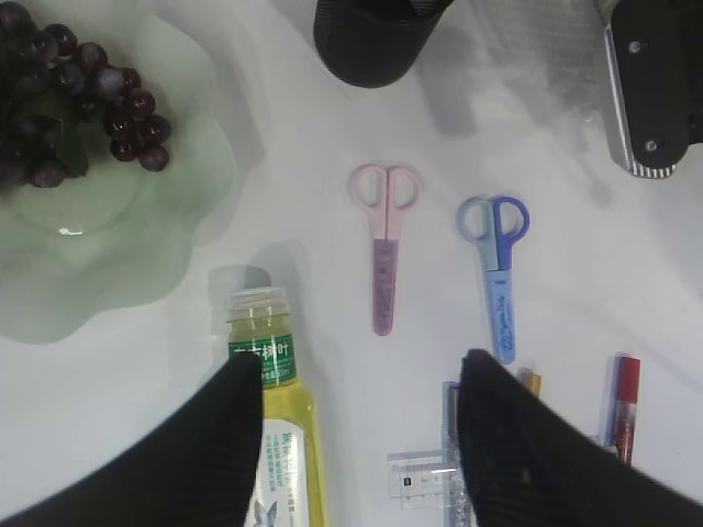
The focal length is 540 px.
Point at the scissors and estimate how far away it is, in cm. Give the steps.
Location: (494, 242)
Edges: (493, 198), (493, 338)
Apparent span = 338 - 198 = 140 px
Actual span ~ 10.4 cm
Depth = focal length * actual span / apparent span = 540 * 10.4 / 140 = 40.1 cm
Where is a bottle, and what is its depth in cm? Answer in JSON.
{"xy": [289, 491], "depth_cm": 31.0}
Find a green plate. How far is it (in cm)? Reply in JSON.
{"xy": [101, 242], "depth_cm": 36.2}
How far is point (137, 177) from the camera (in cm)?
36.7
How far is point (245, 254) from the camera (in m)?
0.377
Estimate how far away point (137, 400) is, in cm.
35.9
